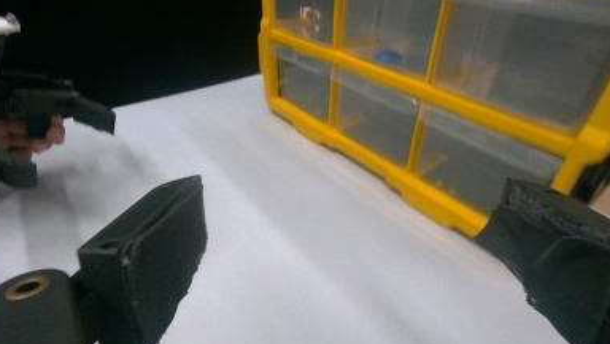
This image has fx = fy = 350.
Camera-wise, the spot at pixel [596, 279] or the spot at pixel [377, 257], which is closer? spot at pixel [596, 279]
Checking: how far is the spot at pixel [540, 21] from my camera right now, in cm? 21.2
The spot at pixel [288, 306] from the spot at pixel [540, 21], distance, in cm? 25.6
